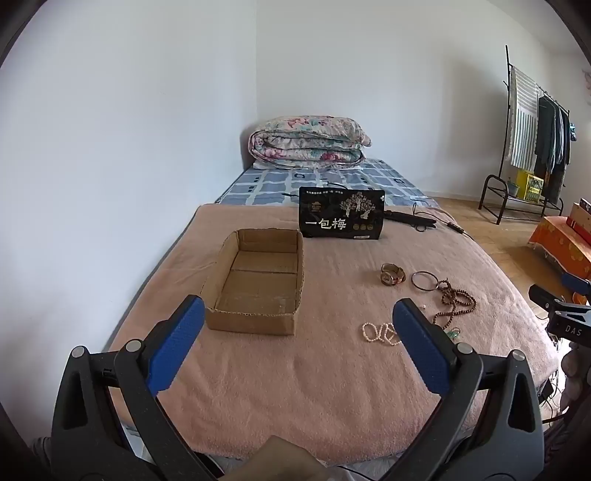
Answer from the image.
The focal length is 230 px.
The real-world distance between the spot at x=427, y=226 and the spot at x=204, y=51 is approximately 104.5 cm.
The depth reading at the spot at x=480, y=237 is 126.1 cm.
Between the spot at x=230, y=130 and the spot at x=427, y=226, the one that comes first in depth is the spot at x=427, y=226.
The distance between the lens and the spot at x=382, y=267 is 49.1 cm.
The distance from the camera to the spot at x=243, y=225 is 69.6 cm.
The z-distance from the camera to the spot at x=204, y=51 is 60.7 cm.
